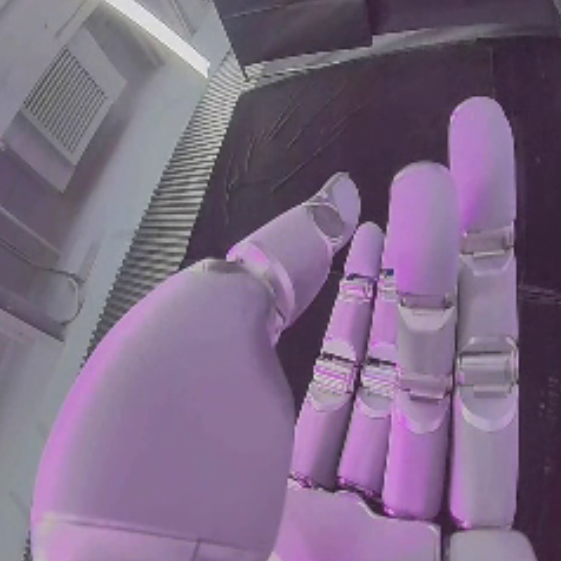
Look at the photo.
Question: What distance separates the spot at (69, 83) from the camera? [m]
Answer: 1.512 m or so.

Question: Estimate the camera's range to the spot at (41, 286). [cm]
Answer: Close to 158.0 cm.

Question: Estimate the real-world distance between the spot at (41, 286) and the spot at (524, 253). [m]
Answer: Estimated: 2.215 m.

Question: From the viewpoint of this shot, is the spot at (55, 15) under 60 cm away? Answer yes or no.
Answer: no

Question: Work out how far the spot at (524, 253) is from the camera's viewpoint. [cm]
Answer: It's about 68.2 cm away.

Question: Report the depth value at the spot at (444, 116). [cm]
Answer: Roughly 87.9 cm.

